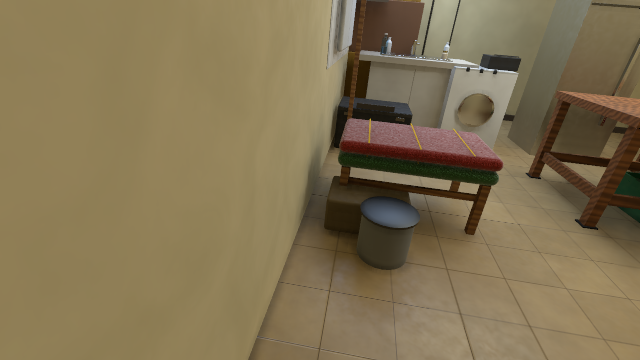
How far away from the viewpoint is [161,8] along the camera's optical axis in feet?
1.39

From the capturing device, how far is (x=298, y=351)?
46.89 inches

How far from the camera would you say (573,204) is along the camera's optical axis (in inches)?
98.07

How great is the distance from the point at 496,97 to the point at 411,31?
1.30m

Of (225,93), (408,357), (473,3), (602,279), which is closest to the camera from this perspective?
(225,93)

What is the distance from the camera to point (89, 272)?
1.199 feet

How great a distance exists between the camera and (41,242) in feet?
0.99

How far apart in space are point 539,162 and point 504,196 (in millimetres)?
685

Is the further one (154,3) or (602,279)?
(602,279)

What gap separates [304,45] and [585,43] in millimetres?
3166

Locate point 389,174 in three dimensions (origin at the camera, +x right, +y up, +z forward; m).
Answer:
(0.608, 0.048, 2.733)

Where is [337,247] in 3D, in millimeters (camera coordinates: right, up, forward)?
(99, -383, 1771)

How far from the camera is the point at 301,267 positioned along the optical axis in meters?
1.60

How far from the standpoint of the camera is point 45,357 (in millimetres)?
324

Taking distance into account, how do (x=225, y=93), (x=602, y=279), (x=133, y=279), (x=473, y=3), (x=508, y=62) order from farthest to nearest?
1. (x=473, y=3)
2. (x=508, y=62)
3. (x=602, y=279)
4. (x=225, y=93)
5. (x=133, y=279)

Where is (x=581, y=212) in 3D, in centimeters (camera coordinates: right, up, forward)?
(199.4, -24.8, 238.0)

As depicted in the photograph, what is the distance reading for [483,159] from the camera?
5.815ft

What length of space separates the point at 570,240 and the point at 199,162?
7.809ft

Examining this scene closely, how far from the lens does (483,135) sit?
3.38 m

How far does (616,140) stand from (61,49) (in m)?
6.03

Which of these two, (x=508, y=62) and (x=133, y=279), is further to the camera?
(x=508, y=62)

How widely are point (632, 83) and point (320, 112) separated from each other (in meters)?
3.24

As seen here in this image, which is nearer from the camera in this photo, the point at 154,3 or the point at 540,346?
the point at 154,3
